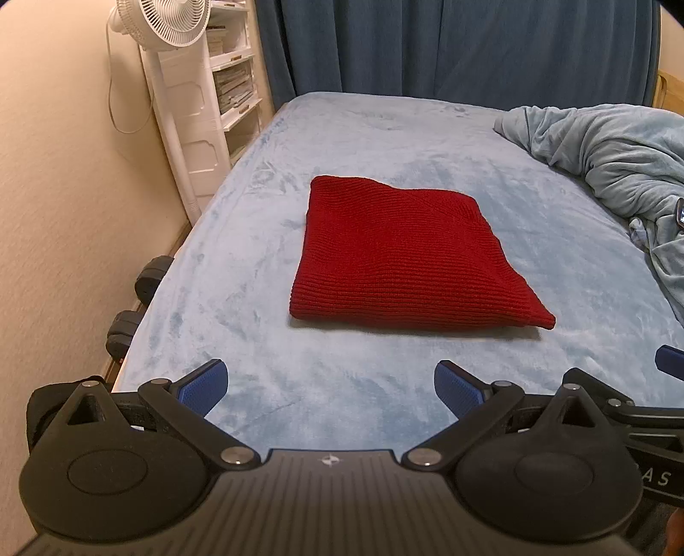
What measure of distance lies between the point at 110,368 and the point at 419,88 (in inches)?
64.81

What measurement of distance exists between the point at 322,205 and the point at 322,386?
266 millimetres

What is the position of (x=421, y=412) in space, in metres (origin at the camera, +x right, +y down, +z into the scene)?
(0.094, 0.139, 0.313)

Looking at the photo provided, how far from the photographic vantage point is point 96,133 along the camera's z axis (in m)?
0.657

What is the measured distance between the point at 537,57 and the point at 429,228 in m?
1.339

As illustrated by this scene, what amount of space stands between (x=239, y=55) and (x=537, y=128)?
45.98 inches

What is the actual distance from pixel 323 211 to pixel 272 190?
9.42 inches

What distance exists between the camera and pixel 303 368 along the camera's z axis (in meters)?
0.351

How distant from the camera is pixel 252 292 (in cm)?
43.9

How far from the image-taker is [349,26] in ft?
3.379

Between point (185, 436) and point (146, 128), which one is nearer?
point (185, 436)

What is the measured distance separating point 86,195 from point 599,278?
124.8cm

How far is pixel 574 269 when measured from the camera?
0.467 m

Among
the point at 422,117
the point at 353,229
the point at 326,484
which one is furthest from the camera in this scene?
the point at 422,117

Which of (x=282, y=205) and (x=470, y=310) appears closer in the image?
(x=470, y=310)

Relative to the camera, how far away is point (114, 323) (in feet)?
2.424

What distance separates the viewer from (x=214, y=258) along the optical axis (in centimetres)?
50.1

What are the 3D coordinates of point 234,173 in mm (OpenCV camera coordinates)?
(-245, -271, 725)

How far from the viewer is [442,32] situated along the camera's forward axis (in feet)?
3.312

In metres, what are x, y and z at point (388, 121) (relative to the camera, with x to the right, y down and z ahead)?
(0.193, -0.568, 1.004)

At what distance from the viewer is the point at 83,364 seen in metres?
0.666

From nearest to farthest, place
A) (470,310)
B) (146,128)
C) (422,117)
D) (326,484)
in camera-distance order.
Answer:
(326,484) < (470,310) < (146,128) < (422,117)

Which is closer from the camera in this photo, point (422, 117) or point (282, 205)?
point (282, 205)
